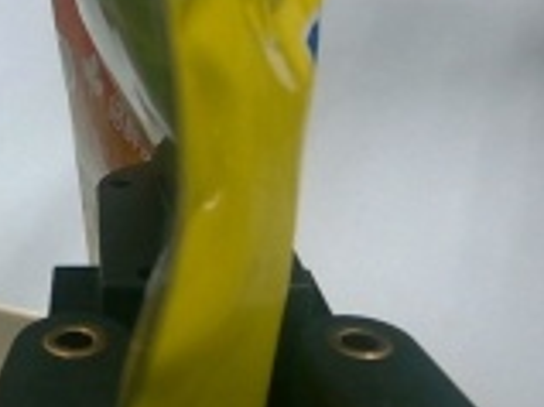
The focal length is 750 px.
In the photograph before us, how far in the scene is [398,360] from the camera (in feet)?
0.258

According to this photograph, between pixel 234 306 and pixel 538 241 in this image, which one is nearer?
pixel 234 306

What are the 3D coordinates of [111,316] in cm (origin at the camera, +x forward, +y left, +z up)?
(8.8, 2.0, -1.4)

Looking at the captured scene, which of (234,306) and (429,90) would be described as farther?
(429,90)

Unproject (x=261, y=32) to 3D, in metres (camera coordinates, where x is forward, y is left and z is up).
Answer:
(0.072, 0.001, 0.016)

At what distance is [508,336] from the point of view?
331 mm

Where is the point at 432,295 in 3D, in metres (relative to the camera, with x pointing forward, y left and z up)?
(0.344, -0.068, -0.041)

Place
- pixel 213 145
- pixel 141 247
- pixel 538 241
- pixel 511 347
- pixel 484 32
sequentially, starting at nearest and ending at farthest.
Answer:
pixel 213 145, pixel 141 247, pixel 511 347, pixel 538 241, pixel 484 32

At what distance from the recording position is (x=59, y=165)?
390 millimetres

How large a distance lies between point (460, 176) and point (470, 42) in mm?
129

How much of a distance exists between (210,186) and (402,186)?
33.3 centimetres

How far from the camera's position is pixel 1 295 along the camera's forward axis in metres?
0.320

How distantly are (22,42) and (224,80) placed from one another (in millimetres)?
447

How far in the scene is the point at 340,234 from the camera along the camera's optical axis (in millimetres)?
368

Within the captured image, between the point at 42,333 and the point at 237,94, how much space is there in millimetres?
33

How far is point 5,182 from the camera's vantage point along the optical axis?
1.234 ft

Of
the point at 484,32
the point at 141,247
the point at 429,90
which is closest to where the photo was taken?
the point at 141,247

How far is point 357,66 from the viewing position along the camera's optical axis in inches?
18.67

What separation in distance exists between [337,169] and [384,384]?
332 millimetres

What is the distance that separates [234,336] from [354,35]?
44.5cm

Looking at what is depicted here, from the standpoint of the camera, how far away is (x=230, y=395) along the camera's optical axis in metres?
0.076

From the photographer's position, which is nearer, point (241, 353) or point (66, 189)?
point (241, 353)

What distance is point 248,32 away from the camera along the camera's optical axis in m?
0.071
